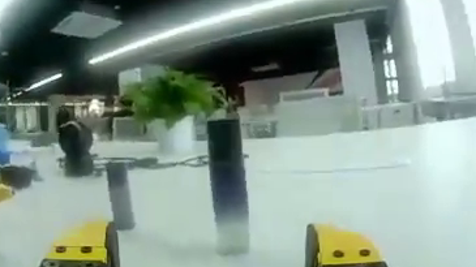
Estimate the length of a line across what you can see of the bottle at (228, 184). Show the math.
Real span ≈ 2.9 cm
Opposite edges: (211, 187), (245, 183)
Span in pixels = √((245 - 211)² + (187 - 183)²) = 34 px
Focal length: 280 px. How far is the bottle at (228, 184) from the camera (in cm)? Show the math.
Distance = focal length × real span / span in pixels = 280 × 2.9 / 34 = 23.9 cm
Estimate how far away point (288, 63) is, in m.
4.850
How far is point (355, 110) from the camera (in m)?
1.500
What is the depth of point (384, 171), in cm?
40.3
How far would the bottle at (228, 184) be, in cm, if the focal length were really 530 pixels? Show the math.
Distance = focal length × real span / span in pixels = 530 × 2.9 / 34 = 45.2 cm
